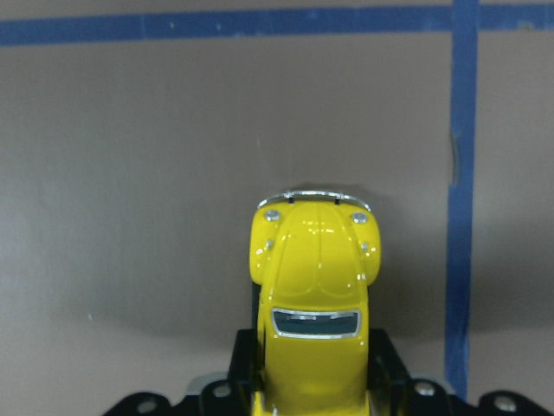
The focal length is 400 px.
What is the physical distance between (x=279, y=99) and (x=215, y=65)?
28 millimetres

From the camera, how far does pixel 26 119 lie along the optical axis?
160 millimetres

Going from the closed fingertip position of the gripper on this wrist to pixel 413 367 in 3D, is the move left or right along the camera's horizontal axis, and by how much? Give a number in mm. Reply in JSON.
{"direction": "right", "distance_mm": 45}

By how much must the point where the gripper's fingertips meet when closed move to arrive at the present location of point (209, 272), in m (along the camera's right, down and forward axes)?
(-0.042, -0.031, 0.007)

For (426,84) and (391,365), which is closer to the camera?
(391,365)

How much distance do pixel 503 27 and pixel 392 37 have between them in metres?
0.043

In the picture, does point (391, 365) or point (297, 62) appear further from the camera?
point (297, 62)

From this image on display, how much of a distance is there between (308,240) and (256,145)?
0.047 metres

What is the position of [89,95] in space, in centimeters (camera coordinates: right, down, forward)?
(-7.5, -4.5, 15.9)

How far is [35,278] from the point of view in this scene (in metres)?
0.167

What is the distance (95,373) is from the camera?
0.172m

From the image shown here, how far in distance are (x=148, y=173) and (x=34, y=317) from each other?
0.079 metres

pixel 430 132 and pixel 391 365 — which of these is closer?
pixel 391 365

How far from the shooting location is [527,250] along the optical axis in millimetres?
166

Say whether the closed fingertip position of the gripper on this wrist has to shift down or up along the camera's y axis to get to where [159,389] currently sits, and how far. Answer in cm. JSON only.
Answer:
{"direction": "down", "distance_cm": 2.0}

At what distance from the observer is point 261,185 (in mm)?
162

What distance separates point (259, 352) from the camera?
13.9 centimetres

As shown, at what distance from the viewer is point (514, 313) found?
16.9 centimetres

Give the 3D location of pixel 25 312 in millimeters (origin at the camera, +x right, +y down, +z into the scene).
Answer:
(-107, 43, 169)

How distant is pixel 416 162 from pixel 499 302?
69mm

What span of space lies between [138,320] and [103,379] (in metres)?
0.031

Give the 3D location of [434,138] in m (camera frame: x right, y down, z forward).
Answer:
(0.062, -0.028, 0.160)

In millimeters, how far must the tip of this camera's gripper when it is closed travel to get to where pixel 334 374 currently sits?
30

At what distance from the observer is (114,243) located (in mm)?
166

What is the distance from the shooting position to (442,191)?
6.41 inches
